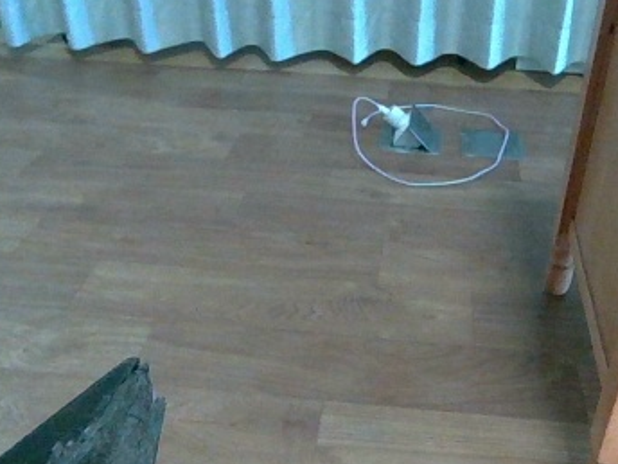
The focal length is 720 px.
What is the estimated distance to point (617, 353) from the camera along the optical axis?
1.928 ft

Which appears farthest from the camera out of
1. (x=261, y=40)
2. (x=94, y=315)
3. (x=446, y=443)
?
(x=261, y=40)

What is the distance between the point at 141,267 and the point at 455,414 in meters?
0.517

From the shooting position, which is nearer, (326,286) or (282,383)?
(282,383)

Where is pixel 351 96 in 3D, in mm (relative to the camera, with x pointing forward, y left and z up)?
(1643, -99, 309)

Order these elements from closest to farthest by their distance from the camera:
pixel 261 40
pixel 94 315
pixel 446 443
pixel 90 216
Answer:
pixel 446 443 < pixel 94 315 < pixel 90 216 < pixel 261 40

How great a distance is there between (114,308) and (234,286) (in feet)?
0.538

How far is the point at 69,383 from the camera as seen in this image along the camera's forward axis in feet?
2.883

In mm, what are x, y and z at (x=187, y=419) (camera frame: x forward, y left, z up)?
(823, 136, -213)

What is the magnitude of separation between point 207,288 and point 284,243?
154 millimetres

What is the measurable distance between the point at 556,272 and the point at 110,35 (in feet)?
4.363

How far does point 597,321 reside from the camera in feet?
2.370

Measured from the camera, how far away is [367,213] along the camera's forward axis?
1.193 metres

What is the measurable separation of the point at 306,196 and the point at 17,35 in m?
1.021

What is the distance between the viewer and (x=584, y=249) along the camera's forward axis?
0.827 m

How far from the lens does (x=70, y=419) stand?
0.276 feet

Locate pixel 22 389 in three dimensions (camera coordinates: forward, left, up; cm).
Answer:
(87.3, 33.6, -18.6)

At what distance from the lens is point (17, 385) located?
879mm

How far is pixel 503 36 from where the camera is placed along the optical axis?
5.563 feet

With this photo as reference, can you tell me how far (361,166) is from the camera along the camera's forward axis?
4.403 feet

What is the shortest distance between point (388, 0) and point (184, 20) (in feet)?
1.655

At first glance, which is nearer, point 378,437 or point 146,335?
point 378,437

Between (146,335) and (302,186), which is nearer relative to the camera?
(146,335)
